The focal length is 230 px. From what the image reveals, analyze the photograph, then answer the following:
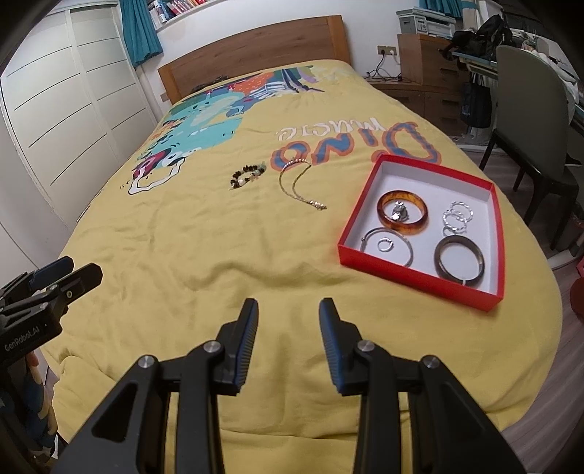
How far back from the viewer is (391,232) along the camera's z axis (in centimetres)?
27.5

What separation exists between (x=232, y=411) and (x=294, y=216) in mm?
269

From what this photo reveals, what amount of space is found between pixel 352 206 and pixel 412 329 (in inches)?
7.60

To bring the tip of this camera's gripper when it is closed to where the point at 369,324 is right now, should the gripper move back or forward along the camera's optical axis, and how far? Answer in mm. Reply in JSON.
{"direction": "forward", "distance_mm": 76}

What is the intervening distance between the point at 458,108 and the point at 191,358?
81.03 inches

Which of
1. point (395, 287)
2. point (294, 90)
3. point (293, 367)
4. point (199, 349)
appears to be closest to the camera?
point (199, 349)

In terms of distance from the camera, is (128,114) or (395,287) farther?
(128,114)

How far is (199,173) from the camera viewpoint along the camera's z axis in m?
0.497

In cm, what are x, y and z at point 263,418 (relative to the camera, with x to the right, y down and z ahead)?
(-2.5, 17.0, 17.2)

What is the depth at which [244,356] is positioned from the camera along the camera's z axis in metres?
0.074

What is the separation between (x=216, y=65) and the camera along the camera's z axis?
4.324ft

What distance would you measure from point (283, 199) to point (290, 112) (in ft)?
1.692

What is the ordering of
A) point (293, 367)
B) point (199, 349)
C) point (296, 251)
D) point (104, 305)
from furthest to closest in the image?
point (104, 305)
point (296, 251)
point (293, 367)
point (199, 349)

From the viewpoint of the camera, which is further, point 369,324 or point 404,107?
point 404,107

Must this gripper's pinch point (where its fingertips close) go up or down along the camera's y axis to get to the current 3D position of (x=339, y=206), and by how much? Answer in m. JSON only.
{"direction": "up", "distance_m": 0.095}

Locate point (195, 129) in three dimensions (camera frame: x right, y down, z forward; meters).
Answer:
(-0.412, -0.516, 0.838)

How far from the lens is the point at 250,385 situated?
0.189 meters

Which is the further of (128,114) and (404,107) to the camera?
(128,114)

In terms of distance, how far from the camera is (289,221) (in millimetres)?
325

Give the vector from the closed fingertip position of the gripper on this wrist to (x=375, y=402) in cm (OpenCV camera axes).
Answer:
(2.4, 1.0, -7.9)

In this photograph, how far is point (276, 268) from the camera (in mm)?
276

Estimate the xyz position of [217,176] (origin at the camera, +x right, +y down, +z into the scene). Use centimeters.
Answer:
(-15.8, -15.4, 46.4)

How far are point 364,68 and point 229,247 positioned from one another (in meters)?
1.929

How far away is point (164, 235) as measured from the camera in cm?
38.0

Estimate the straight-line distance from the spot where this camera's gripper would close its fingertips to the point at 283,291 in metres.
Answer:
0.134

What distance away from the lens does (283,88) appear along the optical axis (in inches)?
40.08

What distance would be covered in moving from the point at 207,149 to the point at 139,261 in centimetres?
40.9
